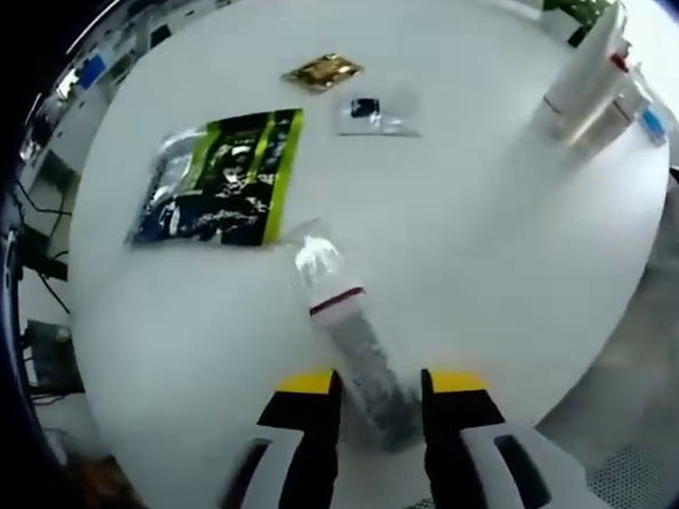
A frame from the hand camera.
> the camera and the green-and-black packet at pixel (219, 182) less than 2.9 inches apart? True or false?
False.
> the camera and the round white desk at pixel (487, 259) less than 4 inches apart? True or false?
False.
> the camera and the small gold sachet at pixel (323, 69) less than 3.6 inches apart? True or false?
False.
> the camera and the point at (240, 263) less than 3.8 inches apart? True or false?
False.
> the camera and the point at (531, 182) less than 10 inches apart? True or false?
True.
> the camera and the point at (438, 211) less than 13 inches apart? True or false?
True.
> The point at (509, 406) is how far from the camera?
4.1 inches.
